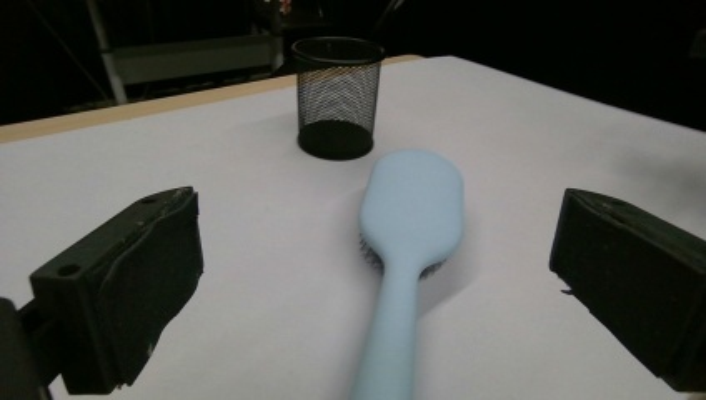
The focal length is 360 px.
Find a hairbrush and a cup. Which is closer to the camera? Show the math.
Hairbrush: at (410, 225), depth ≈ 23.5 cm
Cup: at (335, 97), depth ≈ 32.7 cm
Compare the depths: 23.5 < 32.7
Answer: hairbrush
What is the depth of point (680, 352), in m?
0.06
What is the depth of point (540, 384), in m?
0.19
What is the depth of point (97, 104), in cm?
178.2
